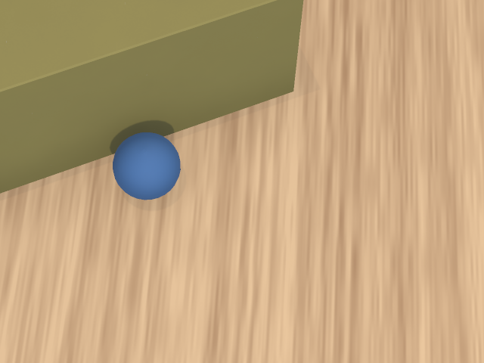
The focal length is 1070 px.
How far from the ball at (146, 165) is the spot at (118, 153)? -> Around 0.018 m.
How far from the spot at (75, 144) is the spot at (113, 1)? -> Around 0.085 m.
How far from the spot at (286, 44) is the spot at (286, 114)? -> Around 0.054 m.
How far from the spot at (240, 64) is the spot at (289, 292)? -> Around 0.118 m.
